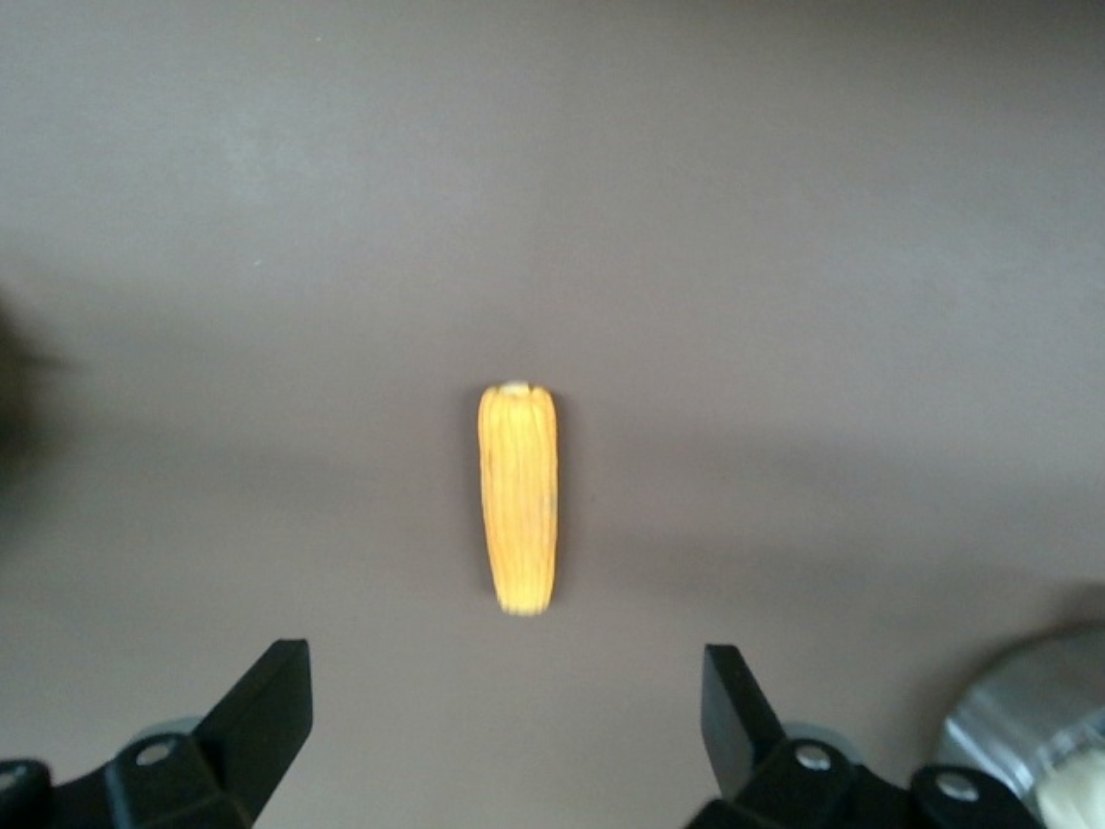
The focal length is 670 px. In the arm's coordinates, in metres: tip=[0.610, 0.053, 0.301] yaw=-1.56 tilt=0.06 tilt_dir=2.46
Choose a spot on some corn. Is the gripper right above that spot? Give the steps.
Corn: at (515, 423)
Spot straight below the gripper: (551, 443)
Offset right in the picture ~ -0.022 m
Offset up in the picture ~ 0.014 m
Picture right, in the arm's axes = (cos(yaw), sin(yaw)) = (cos(-1.56), sin(-1.56)) = (0.011, -1.000)
Picture up, in the arm's axes = (-sin(yaw), cos(yaw)) = (1.000, 0.011)
Move = offset right * picture right + offset up * picture up = -0.022 * (0.011, -1.000) + 0.014 * (1.000, 0.011) = (0.014, 0.022) m
New position = tip + move = (0.610, 0.053) + (0.014, 0.022) = (0.624, 0.075) m
Distance to move = sqrt(0.014**2 + 0.022**2) = 0.026 m
Lined up (within 0.02 m)? 0.026 >= 0.02, so no
